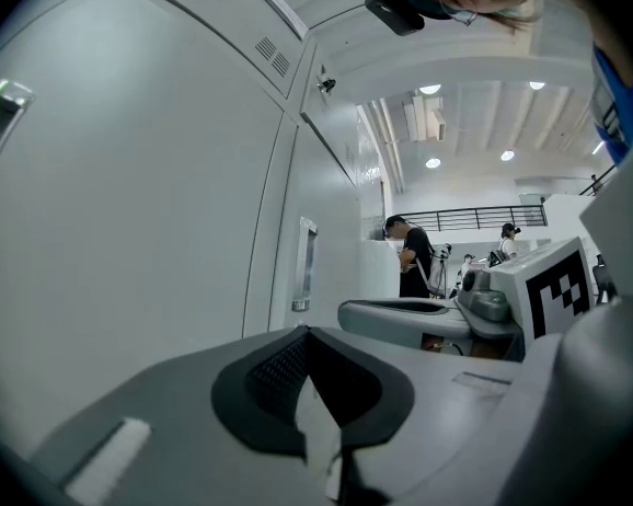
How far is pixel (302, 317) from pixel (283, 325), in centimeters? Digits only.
3.8
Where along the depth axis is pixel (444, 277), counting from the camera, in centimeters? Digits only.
101.7
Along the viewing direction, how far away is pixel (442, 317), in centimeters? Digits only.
9.9
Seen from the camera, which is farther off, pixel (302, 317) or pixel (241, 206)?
pixel (302, 317)
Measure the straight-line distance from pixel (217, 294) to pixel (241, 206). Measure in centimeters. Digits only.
7.9
